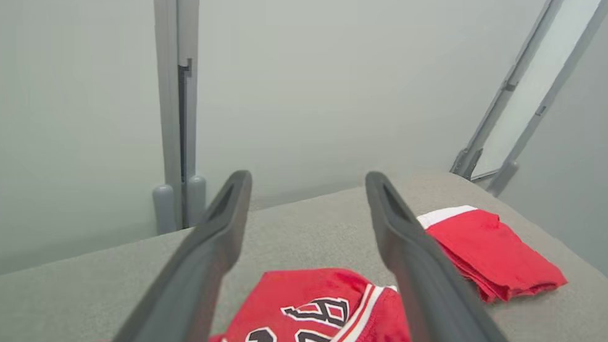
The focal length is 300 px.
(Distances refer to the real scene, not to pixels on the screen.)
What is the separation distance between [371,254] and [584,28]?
1.00 metres

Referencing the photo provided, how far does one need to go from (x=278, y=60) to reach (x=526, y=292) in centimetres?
55.6

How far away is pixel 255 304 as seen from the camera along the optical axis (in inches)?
11.20

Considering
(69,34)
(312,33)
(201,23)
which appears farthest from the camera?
(312,33)

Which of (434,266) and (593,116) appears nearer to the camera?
(434,266)

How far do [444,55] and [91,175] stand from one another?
872 millimetres

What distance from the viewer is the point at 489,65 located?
3.031 ft

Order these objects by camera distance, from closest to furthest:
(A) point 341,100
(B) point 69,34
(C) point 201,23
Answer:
(B) point 69,34 → (C) point 201,23 → (A) point 341,100

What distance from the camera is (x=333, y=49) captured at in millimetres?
642

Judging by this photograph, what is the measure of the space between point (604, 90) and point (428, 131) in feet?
1.60

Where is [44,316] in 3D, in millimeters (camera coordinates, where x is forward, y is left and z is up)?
(281, 238, -134)

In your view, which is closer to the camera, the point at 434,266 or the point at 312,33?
the point at 434,266

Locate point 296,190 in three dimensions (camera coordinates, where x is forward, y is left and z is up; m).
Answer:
(0.872, 0.021, -0.057)

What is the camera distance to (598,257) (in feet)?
2.74

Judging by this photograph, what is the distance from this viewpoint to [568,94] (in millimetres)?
879

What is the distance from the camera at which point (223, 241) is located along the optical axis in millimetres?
80

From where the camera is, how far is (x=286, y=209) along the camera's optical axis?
0.47 meters

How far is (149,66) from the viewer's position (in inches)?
19.49

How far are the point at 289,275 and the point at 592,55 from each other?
1078 millimetres

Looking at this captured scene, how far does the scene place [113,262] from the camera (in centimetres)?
34.5

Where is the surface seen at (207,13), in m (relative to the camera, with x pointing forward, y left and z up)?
(0.495, 0.159, 0.259)

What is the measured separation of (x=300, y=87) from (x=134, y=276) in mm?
478

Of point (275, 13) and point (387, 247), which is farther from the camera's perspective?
point (275, 13)
